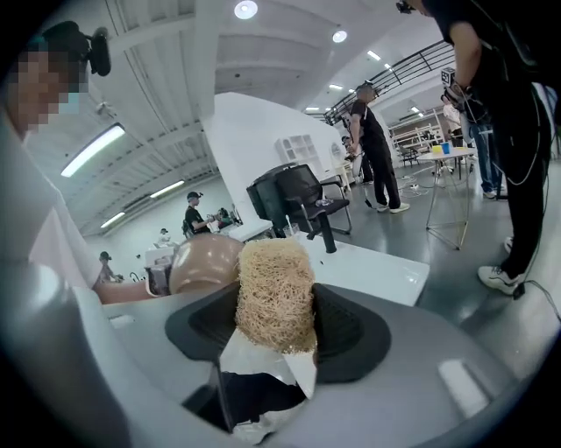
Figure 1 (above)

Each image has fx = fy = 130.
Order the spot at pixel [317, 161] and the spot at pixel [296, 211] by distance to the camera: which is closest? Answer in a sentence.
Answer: The spot at pixel [296, 211] is in front.
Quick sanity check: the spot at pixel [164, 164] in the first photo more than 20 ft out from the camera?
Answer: no
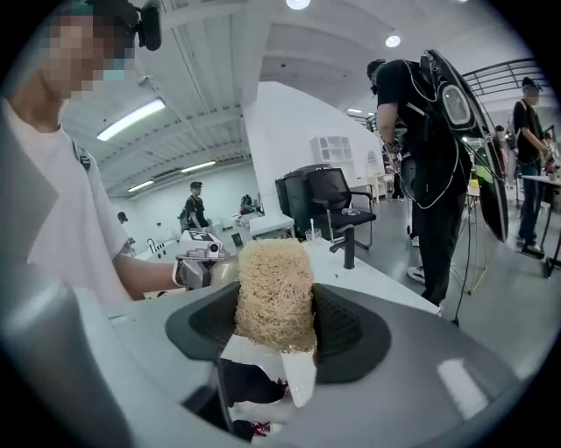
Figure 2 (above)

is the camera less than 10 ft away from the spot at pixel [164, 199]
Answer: no
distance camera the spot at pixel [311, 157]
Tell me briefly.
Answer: Approximately 9.6 ft.
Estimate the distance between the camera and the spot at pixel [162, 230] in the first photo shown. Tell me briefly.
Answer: Roughly 12.4 ft from the viewpoint.
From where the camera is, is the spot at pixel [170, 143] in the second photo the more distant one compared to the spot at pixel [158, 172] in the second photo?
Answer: no
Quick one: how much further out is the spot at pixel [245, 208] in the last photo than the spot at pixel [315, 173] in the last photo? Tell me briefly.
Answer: Close to 5.4 ft.
